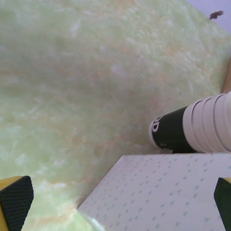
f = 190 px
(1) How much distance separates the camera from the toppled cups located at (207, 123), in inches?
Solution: about 10.0 in
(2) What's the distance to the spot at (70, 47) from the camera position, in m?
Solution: about 0.319 m
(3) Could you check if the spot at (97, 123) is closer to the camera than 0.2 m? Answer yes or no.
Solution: no
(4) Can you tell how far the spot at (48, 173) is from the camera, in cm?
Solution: about 26.1 cm
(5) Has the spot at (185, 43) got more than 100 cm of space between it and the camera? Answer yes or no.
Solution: no
